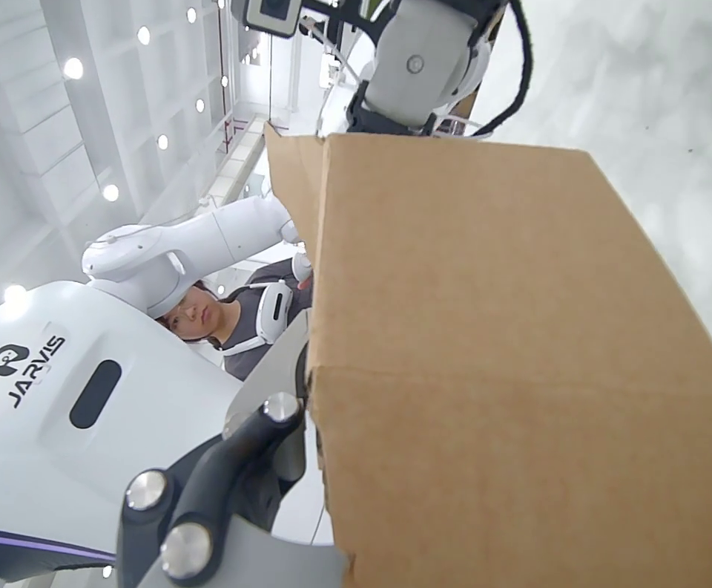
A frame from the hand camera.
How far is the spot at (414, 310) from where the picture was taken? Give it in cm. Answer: That's 6.8 cm.
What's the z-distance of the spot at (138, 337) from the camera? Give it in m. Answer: Depth: 0.367 m.
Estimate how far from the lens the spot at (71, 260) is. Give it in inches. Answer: The spot at (71, 260) sits about 170.0 in away.
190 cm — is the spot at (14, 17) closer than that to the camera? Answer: no
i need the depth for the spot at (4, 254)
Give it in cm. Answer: Looks like 367.8 cm.
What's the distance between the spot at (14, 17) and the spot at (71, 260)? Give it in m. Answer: Roughly 2.735 m.
